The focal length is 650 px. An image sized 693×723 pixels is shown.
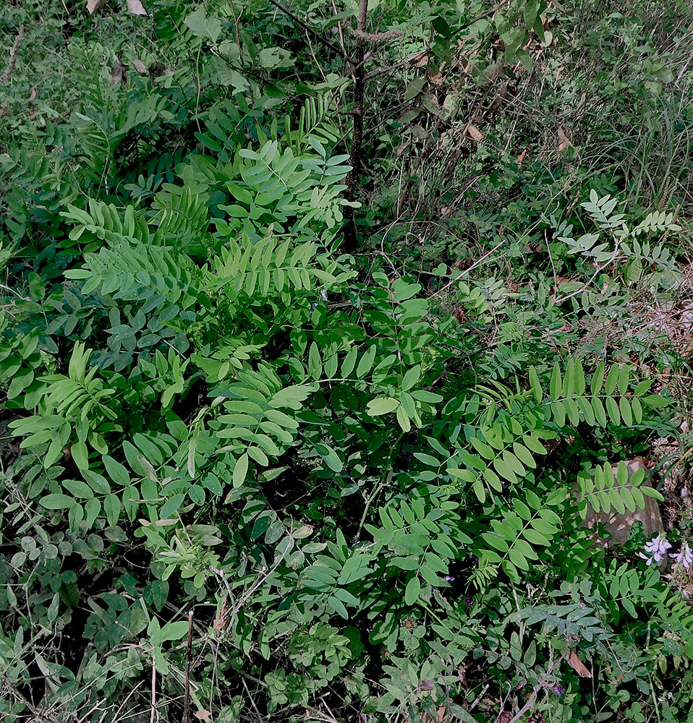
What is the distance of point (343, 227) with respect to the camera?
269 centimetres

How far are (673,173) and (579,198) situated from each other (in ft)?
1.61

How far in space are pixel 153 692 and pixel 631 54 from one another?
3666 millimetres

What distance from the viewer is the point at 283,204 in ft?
6.67

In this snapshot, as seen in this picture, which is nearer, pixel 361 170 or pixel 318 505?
pixel 318 505

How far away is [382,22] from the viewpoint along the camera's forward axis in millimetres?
3385

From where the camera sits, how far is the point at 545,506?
6.35 ft

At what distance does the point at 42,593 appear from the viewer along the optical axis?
184cm

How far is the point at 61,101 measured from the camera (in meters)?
3.46

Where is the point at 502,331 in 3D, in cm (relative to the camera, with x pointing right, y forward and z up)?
(57, 237, 11)

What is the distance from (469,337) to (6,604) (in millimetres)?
1710

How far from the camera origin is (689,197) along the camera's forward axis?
3.12m

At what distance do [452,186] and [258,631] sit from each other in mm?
2179

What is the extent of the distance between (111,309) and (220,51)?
107 centimetres

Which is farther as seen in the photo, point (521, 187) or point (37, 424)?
point (521, 187)

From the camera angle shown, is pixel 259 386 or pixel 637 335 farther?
pixel 637 335

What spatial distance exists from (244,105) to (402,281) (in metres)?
1.01

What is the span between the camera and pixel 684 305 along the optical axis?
9.02 feet

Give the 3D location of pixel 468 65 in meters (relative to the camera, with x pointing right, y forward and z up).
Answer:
(0.54, 2.86, 1.31)

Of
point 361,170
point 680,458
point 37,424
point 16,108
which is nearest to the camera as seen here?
point 37,424

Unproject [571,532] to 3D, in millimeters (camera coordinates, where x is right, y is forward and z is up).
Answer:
(704, 2027, -535)

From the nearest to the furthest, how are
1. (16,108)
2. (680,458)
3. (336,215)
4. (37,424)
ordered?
(37,424), (336,215), (680,458), (16,108)

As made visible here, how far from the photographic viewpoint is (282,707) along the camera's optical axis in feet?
6.04
